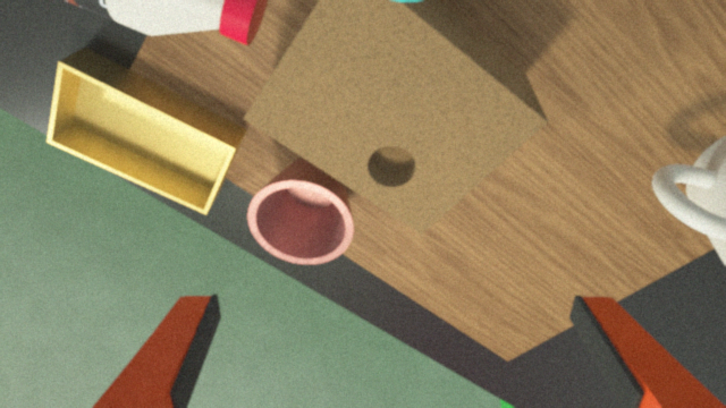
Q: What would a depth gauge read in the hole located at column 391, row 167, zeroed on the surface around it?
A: ~1.4 centimetres.
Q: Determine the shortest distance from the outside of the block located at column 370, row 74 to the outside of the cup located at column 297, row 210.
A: ~1.6 centimetres.
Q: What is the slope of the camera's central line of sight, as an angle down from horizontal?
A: ~53°.
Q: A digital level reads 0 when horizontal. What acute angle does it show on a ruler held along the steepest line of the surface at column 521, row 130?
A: ~0°.
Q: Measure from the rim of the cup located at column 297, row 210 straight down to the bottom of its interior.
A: ~3.9 centimetres.
